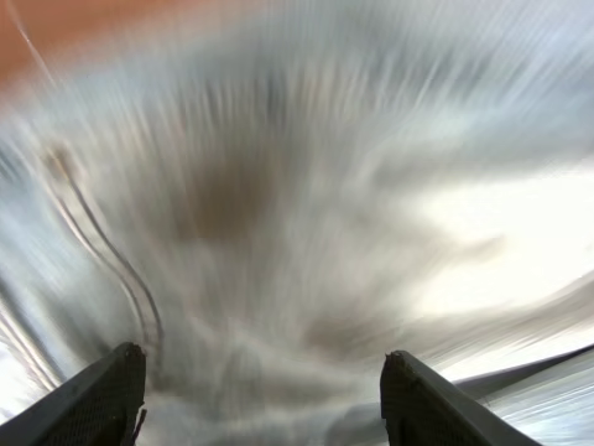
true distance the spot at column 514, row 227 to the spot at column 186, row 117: 13.2 centimetres.
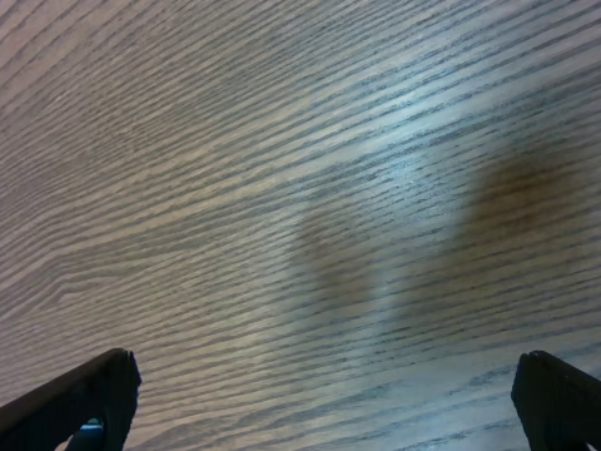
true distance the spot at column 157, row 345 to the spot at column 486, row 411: 15.2 centimetres.
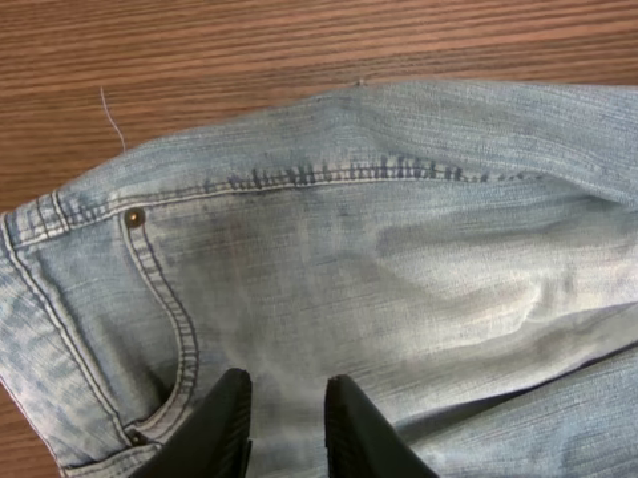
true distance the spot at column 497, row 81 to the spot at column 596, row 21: 5.8 centimetres.
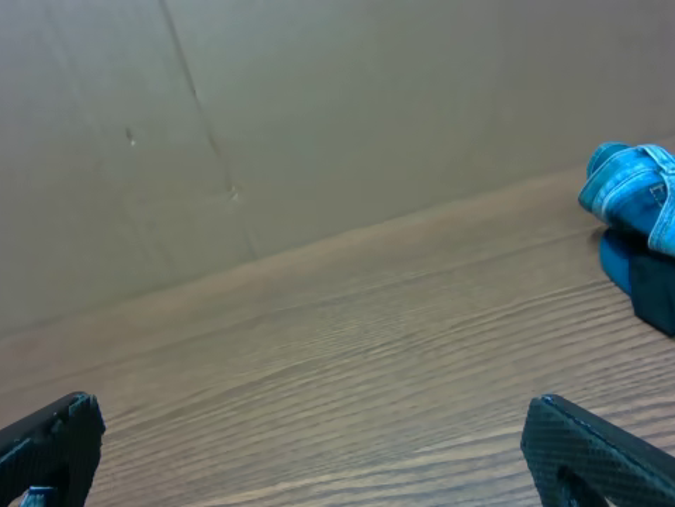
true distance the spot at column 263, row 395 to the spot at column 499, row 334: 20.1 centimetres.
